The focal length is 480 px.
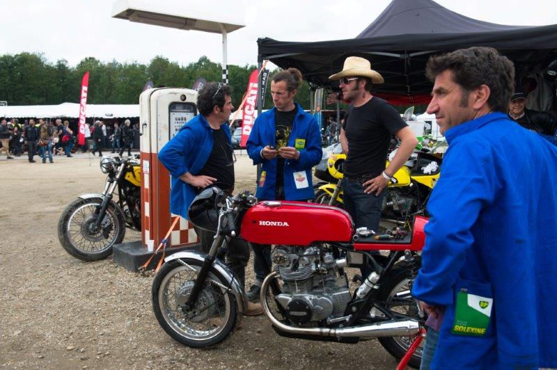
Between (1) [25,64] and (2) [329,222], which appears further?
(1) [25,64]

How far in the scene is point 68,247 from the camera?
5137mm

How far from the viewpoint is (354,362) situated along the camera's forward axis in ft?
10.1

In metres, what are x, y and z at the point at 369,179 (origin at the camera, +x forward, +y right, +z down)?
(3.58, 0.68, -0.04)

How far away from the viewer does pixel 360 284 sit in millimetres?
3090

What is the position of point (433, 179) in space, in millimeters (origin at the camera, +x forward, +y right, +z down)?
(6211, 2001, -67)

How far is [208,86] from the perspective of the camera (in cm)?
369

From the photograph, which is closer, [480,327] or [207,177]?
[480,327]

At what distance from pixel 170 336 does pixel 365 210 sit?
1.65 metres

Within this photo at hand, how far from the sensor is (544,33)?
5.43m

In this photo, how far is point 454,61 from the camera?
150 centimetres

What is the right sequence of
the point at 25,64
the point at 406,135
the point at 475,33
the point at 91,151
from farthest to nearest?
the point at 25,64 > the point at 91,151 > the point at 475,33 > the point at 406,135

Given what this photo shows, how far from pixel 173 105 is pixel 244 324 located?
241cm

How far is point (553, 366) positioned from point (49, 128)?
66.3 feet

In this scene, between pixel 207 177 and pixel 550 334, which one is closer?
pixel 550 334

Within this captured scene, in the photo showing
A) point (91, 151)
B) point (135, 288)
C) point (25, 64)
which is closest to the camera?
point (135, 288)

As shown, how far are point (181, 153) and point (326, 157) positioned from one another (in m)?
4.04

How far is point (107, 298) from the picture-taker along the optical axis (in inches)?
165

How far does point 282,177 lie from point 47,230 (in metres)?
4.47

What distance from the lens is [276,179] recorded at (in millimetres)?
3957

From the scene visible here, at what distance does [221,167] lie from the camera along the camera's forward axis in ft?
12.4

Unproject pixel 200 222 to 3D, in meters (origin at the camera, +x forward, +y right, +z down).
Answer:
(3.24, -0.52, 0.26)

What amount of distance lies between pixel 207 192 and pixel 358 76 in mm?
1409
